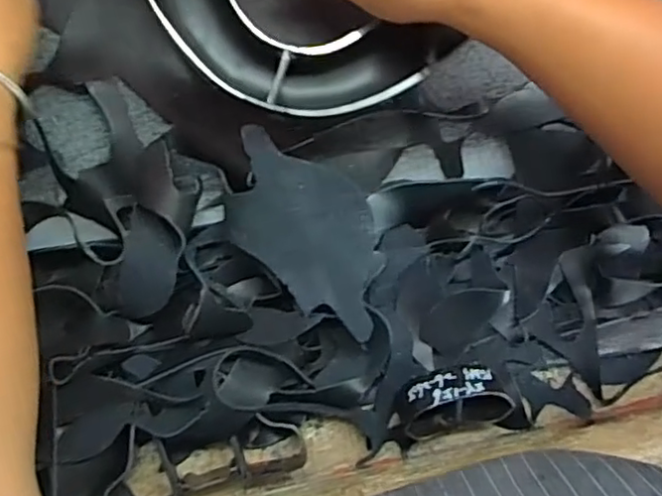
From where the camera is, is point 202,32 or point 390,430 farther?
point 390,430

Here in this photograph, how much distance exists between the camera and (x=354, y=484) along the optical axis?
1.418ft

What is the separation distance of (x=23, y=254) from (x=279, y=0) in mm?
246

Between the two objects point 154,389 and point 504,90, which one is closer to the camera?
point 154,389

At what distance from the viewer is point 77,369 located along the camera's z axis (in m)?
0.406

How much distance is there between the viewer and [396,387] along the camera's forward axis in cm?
45.9

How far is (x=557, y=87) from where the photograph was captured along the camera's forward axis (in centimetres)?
33.1

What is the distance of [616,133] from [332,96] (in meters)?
0.174

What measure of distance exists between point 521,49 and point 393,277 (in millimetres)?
190

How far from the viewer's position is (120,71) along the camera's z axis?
0.433m

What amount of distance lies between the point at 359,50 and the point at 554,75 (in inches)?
5.04

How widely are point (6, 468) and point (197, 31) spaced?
26.6cm

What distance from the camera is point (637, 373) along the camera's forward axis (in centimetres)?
48.3

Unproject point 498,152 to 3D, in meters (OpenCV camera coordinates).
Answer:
(0.123, -0.070, 0.460)

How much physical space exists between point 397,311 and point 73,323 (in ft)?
0.728

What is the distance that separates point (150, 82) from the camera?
1.430ft

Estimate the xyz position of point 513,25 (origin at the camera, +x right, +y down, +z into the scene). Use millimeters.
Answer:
(94, -114, 324)

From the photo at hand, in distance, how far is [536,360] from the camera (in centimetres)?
46.9

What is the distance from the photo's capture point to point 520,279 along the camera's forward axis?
1.540ft

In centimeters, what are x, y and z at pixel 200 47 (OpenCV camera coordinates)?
(-8.0, -12.4, 39.6)
